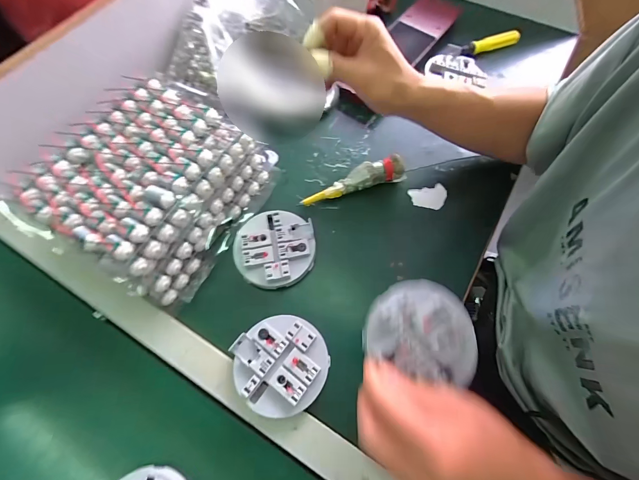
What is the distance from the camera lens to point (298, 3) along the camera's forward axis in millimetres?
464

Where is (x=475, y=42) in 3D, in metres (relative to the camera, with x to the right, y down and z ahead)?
(0.280, -0.352, 0.519)

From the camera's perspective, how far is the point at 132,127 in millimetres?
373

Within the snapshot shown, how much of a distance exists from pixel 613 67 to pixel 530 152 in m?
0.12

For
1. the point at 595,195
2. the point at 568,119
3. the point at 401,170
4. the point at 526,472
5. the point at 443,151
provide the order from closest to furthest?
the point at 526,472, the point at 595,195, the point at 568,119, the point at 401,170, the point at 443,151

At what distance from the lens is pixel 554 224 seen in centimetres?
31.5

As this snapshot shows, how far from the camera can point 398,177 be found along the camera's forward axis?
1.360ft

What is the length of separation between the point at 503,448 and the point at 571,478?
66mm

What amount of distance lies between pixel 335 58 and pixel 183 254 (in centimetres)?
28.4

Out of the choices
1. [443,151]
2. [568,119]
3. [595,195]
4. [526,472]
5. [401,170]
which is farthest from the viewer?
[443,151]

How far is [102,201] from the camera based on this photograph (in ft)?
1.08

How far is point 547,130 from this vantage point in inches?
12.78

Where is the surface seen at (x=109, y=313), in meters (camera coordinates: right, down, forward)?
(-0.257, 0.090, 0.370)

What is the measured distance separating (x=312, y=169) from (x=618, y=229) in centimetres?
34.6

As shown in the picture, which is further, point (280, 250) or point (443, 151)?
point (443, 151)

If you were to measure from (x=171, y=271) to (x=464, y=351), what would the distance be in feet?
1.08

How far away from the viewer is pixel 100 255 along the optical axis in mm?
319

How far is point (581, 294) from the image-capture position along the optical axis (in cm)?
23.5

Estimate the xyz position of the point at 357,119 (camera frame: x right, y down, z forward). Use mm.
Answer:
(62, -195, 478)

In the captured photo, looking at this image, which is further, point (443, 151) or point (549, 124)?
point (443, 151)

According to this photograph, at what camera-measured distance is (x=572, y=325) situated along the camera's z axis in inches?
9.40

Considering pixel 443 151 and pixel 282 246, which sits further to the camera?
pixel 443 151

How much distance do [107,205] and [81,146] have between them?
0.10 meters
